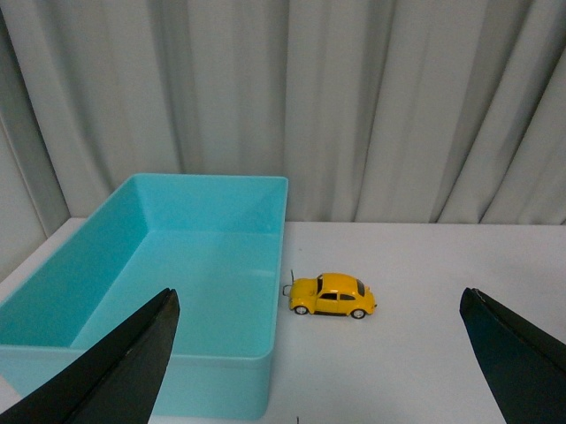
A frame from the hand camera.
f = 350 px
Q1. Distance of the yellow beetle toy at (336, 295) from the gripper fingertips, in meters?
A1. 0.330 m.

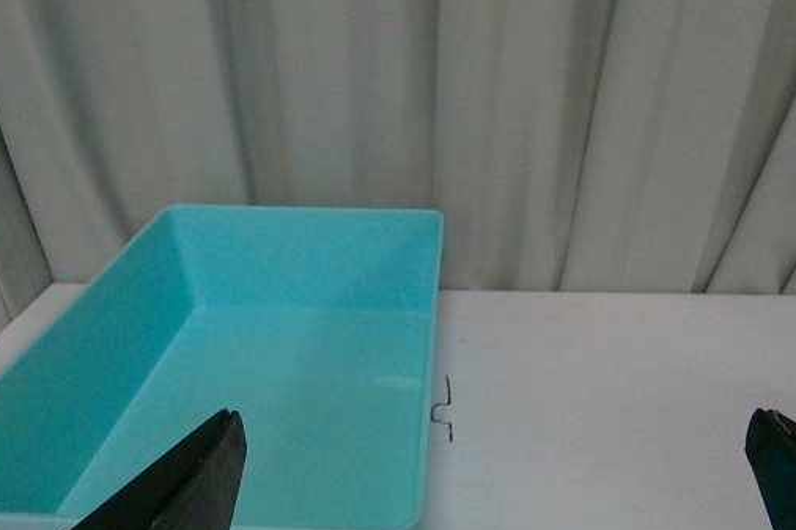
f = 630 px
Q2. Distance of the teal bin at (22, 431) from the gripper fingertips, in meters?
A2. 0.367 m.

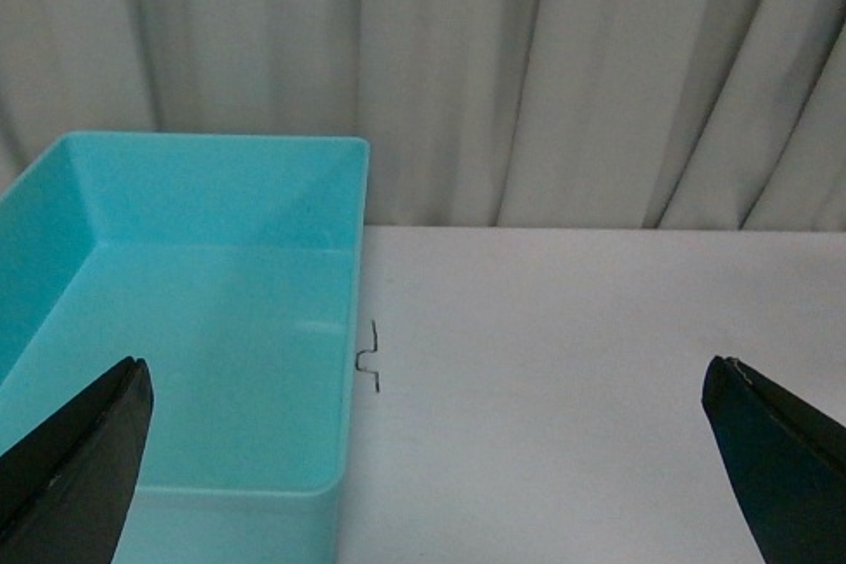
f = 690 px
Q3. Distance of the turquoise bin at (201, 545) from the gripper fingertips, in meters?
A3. 0.227 m.

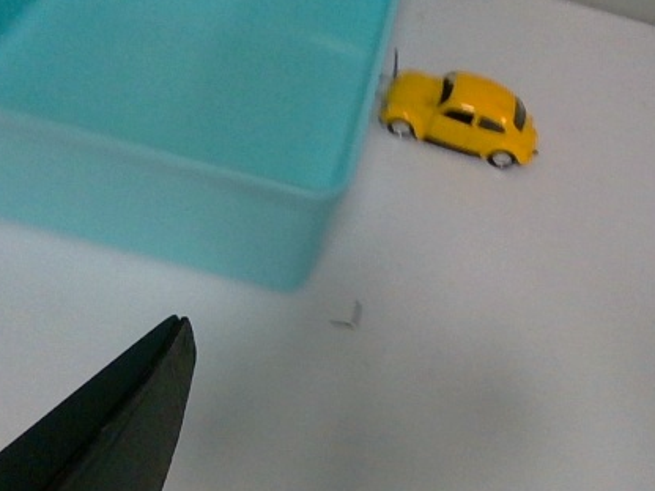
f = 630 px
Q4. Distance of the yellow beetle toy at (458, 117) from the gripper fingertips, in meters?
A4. 0.305 m.

